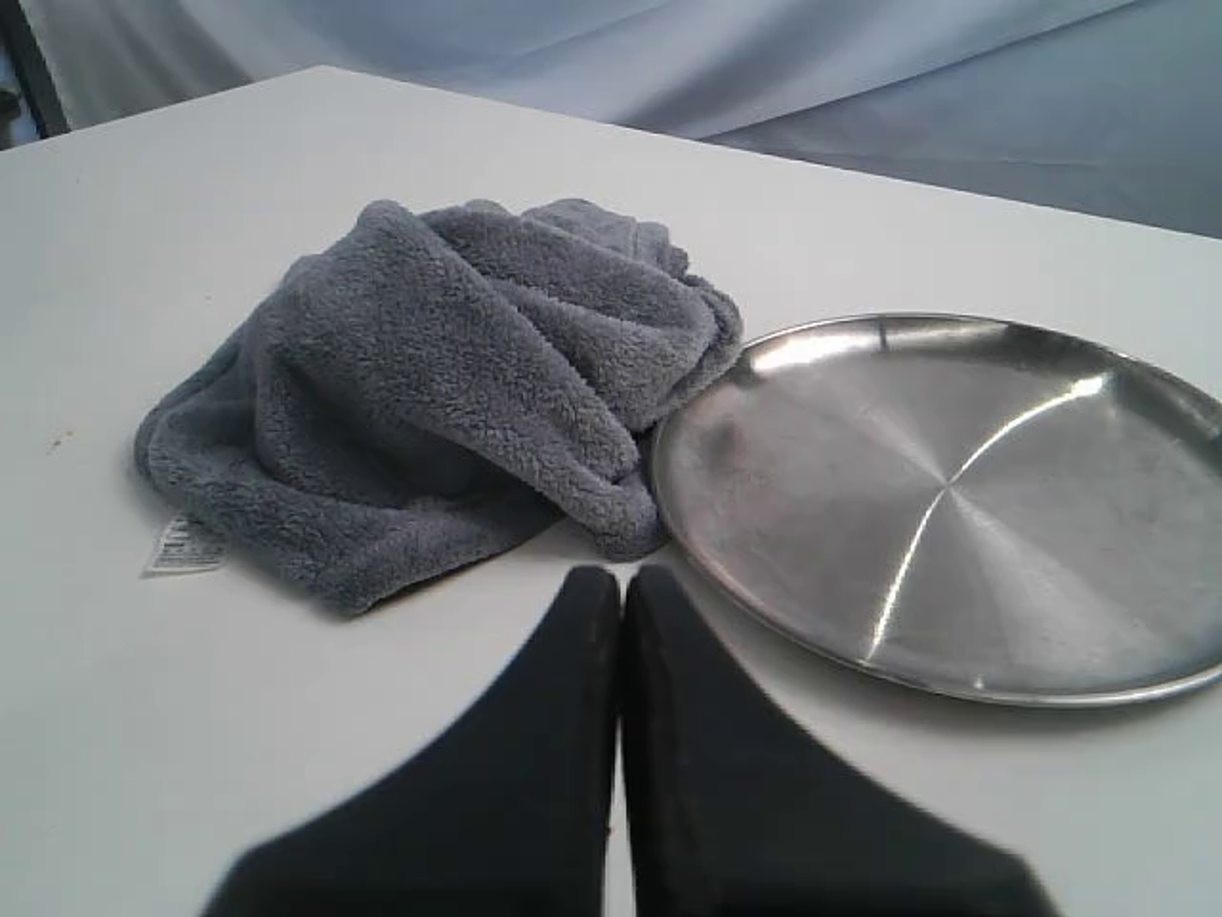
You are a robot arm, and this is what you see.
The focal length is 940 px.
Input: How big is the grey towel along its longest side? Roughly is fine.
Output: roughly 29cm
Input: teleop here, will the grey towel fit between the pads at 7cm open?
Output: no
Input: Report the depth value at the grey towel. Roughly is fine.
Output: roughly 36cm
Input: What's the white label's width? Roughly is fine.
Output: roughly 3cm
